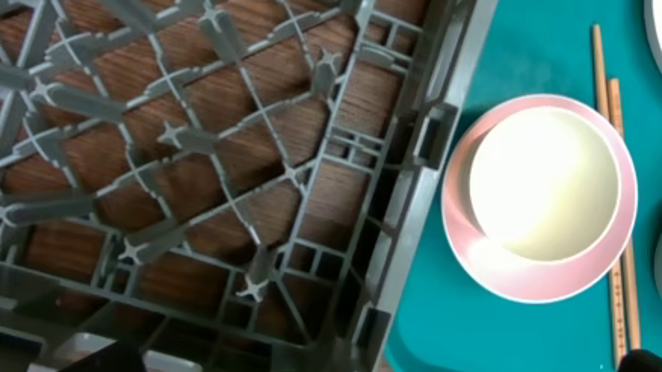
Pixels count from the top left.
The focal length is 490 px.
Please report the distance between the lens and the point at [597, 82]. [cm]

31.2cm

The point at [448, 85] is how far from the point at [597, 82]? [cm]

16.4cm

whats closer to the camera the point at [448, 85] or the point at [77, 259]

the point at [448, 85]

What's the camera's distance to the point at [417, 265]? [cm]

31.5cm

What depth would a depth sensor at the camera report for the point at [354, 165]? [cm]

29.5cm

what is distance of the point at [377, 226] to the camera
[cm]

27.7cm

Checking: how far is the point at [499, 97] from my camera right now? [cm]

31.2cm

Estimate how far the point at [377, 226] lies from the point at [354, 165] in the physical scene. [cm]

4.1cm

